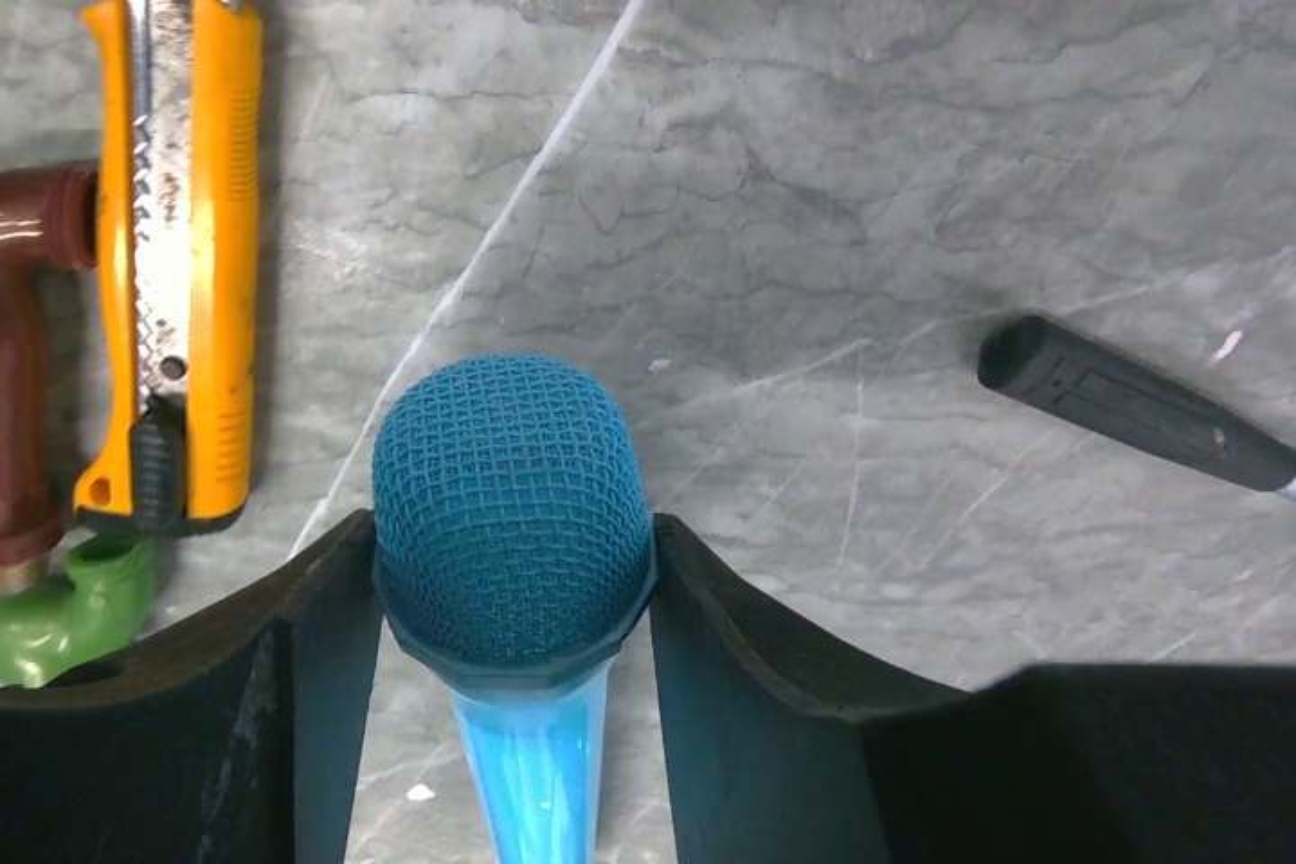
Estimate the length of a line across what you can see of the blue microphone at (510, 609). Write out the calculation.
Physical size ≈ 4.1 cm
Opposite edges: (386, 612), (645, 607)
Size in pixels = sqrt((645 - 386)^2 + (612 - 607)^2) = 259 px
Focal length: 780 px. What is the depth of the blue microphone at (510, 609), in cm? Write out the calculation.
Distance = focal length * physical size / size in pixels = 780 * 4.1 / 259 = 12.3 cm
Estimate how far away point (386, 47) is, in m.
0.15
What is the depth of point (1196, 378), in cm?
18.2
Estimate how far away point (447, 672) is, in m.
0.12
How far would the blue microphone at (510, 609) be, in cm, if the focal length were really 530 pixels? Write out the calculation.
Distance = focal length * physical size / size in pixels = 530 * 4.1 / 259 = 8.4 cm
